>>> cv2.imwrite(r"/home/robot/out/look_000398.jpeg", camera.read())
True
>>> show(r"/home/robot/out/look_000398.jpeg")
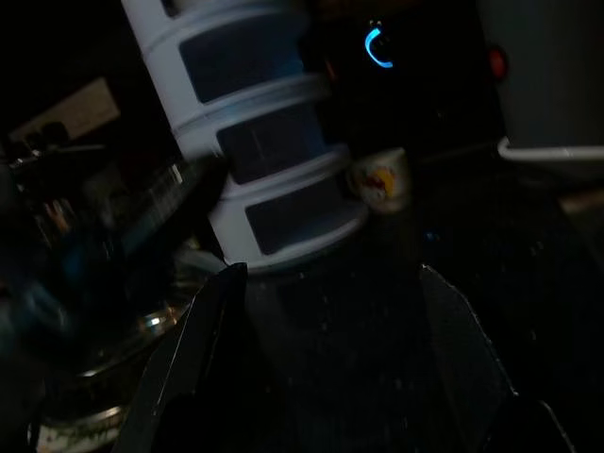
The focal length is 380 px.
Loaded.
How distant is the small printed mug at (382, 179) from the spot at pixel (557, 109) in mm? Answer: Around 223 millimeters, point to point.
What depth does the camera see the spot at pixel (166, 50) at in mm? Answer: 469 millimeters from the camera.
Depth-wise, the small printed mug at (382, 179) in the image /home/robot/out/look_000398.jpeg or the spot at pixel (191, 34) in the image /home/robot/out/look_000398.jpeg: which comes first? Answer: The spot at pixel (191, 34) in the image /home/robot/out/look_000398.jpeg, by the look of it.
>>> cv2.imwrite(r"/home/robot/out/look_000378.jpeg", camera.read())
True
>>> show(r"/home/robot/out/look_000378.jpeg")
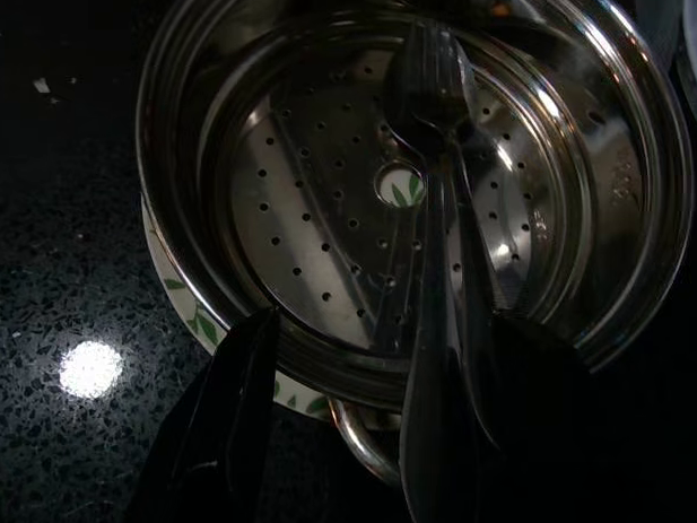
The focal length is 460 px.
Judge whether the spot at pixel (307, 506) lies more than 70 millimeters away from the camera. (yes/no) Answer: Yes
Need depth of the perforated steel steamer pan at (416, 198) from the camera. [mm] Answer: About 199 millimeters.
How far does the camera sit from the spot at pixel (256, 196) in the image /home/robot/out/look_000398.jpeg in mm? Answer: Roughly 498 millimeters from the viewpoint.
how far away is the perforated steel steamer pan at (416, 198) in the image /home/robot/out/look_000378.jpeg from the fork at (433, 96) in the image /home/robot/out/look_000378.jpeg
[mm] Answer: Roughly 43 millimeters in a straight line.
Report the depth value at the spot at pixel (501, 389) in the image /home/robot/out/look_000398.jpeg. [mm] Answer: The depth is 67 millimeters.
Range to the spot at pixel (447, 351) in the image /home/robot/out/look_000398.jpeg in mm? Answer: I'd estimate 87 millimeters.
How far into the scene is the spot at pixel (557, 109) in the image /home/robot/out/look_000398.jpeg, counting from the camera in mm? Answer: Approximately 415 millimeters.
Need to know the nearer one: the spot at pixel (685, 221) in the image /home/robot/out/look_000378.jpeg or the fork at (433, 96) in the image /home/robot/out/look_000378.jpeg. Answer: The closer one is the spot at pixel (685, 221) in the image /home/robot/out/look_000378.jpeg.
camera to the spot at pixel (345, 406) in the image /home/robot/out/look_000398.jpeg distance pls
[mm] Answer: Estimated at 220 millimeters.
